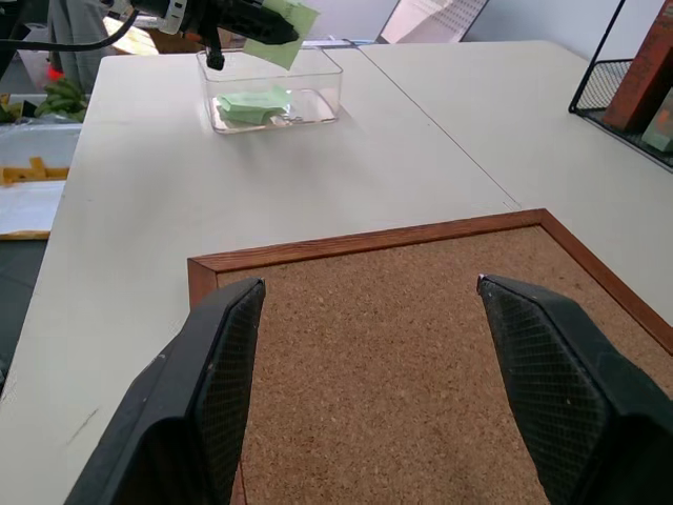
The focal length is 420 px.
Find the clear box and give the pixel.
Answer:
[271, 91]

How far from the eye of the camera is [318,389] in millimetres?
215

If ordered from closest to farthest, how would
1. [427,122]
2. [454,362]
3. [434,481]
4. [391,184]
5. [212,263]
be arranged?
[434,481]
[454,362]
[212,263]
[391,184]
[427,122]

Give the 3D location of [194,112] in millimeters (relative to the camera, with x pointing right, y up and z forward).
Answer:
(-159, 164, 480)

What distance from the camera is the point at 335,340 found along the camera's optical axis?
0.24 metres

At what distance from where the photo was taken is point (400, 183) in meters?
0.39

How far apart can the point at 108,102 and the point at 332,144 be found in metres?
0.28

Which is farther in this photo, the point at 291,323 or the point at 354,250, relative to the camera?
the point at 354,250

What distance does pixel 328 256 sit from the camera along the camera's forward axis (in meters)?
0.29

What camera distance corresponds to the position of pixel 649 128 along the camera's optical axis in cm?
47.1

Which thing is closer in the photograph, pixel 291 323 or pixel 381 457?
pixel 381 457

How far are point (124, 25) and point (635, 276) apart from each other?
47.1cm

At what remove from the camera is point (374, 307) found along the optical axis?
0.848ft

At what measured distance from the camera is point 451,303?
26.5 centimetres

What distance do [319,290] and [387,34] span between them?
1.23 m

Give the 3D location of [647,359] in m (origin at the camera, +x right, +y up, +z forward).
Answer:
(0.189, -0.064, 0.243)

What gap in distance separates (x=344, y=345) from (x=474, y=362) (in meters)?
0.07

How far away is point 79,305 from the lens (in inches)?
10.39
